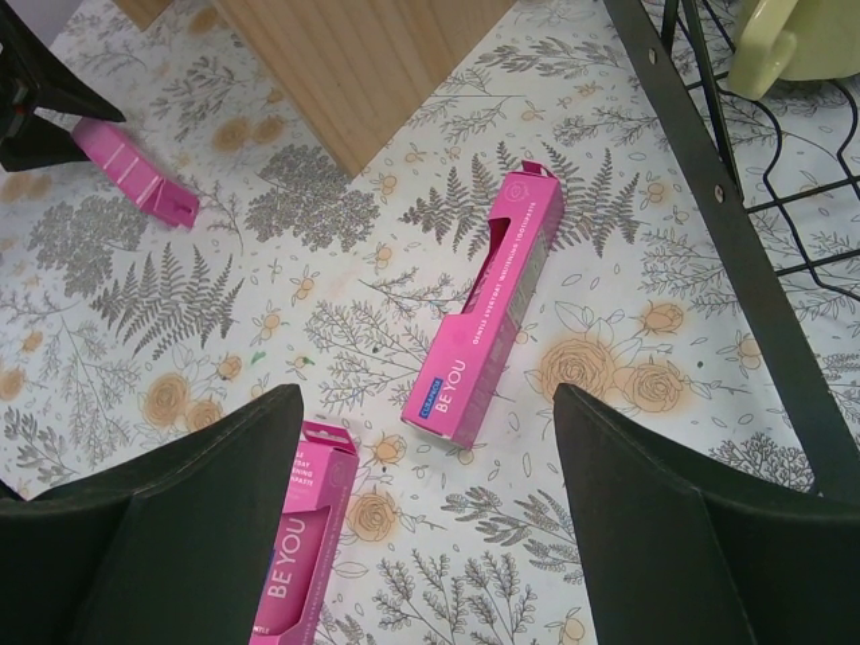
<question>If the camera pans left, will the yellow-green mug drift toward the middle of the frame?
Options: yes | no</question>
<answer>no</answer>
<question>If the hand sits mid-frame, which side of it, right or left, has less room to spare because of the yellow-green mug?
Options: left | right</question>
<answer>right</answer>
